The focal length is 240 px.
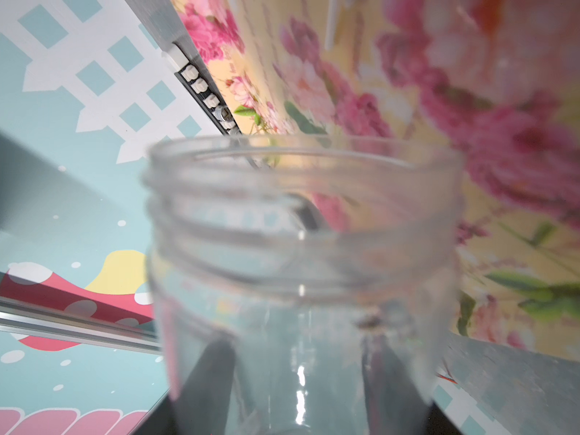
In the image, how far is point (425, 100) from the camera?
2.47 inches

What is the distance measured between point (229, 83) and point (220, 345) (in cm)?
14.8

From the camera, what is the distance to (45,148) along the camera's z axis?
0.34 m

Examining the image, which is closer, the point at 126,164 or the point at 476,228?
the point at 476,228

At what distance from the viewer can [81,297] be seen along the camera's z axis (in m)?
0.47

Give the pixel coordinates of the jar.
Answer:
(302,226)

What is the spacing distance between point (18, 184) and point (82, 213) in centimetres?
7.8

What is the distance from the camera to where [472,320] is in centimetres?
13.2

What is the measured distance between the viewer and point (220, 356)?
8.0cm

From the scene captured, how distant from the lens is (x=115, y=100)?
35.1cm

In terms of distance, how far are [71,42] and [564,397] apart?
54.4cm

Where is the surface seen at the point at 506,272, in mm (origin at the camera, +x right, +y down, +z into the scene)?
(81, 19, 88)

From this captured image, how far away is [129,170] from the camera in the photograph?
1.323 ft

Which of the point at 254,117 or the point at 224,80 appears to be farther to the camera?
the point at 254,117

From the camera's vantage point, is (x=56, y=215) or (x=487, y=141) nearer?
(x=487, y=141)

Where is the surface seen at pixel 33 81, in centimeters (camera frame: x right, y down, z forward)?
(-31.1, -15.4, 30.0)

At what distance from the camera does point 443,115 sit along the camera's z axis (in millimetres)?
62
